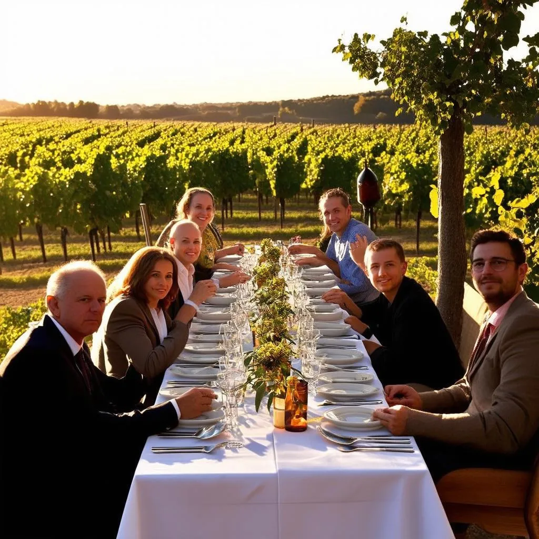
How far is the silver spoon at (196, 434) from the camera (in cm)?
264.8
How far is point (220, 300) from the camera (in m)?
5.06
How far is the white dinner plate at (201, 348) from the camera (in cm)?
379.7
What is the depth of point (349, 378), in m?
3.25
